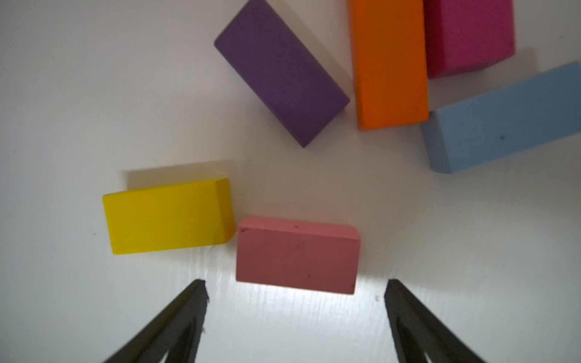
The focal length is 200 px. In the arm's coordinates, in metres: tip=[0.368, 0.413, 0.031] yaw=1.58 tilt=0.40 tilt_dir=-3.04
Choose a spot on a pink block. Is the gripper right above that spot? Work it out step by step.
Pink block: pixel (297, 254)
Going straight down, the gripper lands at: (293, 287)
Error right in the picture ≈ 0.001 m
Error up in the picture ≈ 0.016 m
Picture right, in the arm's axes = (cos(yaw), sin(yaw)) = (cos(1.58), sin(1.58)) = (-0.009, 1.000)
Picture up, in the arm's axes = (-sin(yaw), cos(yaw)) = (-1.000, -0.009)
Move = error right × picture right + error up × picture up = 0.001 × (-0.009, 1.000) + 0.016 × (-1.000, -0.009) = (-0.016, 0.001) m
Goal = tip + move = (0.368, 0.413) + (-0.016, 0.001) = (0.352, 0.414) m
Length of the move = √((-0.016)² + 0.001²) = 0.016 m
Lined up (within 0.02 m)? 0.016 < 0.02, so yes
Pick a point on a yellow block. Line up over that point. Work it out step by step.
Yellow block: pixel (166, 216)
Going straight down, the gripper lands at: (293, 287)
Error right in the picture ≈ -0.063 m
Error up in the picture ≈ 0.034 m
Picture right, in the arm's axes = (cos(yaw), sin(yaw)) = (cos(1.58), sin(1.58)) = (-0.009, 1.000)
Picture up, in the arm's axes = (-sin(yaw), cos(yaw)) = (-1.000, -0.009)
Move = error right × picture right + error up × picture up = -0.063 × (-0.009, 1.000) + 0.034 × (-1.000, -0.009) = (-0.033, -0.063) m
Goal = tip + move = (0.368, 0.413) + (-0.033, -0.063) = (0.335, 0.350) m
Length of the move = √((-0.033)² + (-0.063)²) = 0.071 m
Lined up to begin with (within 0.02 m)? 0.071 ≥ 0.02, so no
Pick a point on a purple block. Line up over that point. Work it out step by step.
Purple block: pixel (281, 70)
Going straight down, the gripper lands at: (293, 287)
Error right in the picture ≈ -0.005 m
Error up in the picture ≈ 0.096 m
Picture right, in the arm's axes = (cos(yaw), sin(yaw)) = (cos(1.58), sin(1.58)) = (-0.009, 1.000)
Picture up, in the arm's axes = (-sin(yaw), cos(yaw)) = (-1.000, -0.009)
Move = error right × picture right + error up × picture up = -0.005 × (-0.009, 1.000) + 0.096 × (-1.000, -0.009) = (-0.096, -0.006) m
Goal = tip + move = (0.368, 0.413) + (-0.096, -0.006) = (0.272, 0.407) m
Length of the move = √((-0.096)² + (-0.006)²) = 0.096 m
Lined up to begin with (within 0.02 m)? 0.096 ≥ 0.02, so no
